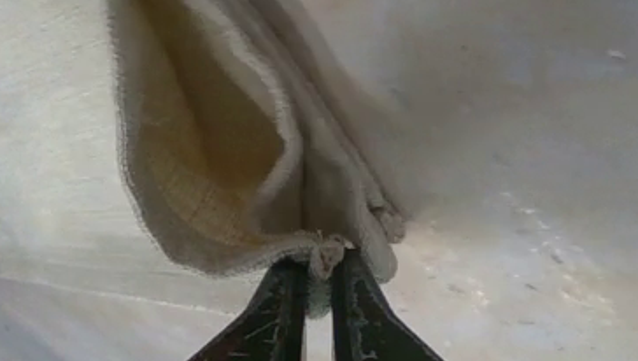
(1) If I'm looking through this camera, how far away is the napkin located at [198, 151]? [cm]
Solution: 14.8
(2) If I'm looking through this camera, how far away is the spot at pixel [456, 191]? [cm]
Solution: 13.6
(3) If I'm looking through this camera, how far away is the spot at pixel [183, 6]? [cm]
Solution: 12.5
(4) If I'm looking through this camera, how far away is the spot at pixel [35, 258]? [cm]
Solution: 27.4
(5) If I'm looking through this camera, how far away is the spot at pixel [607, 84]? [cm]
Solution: 10.1
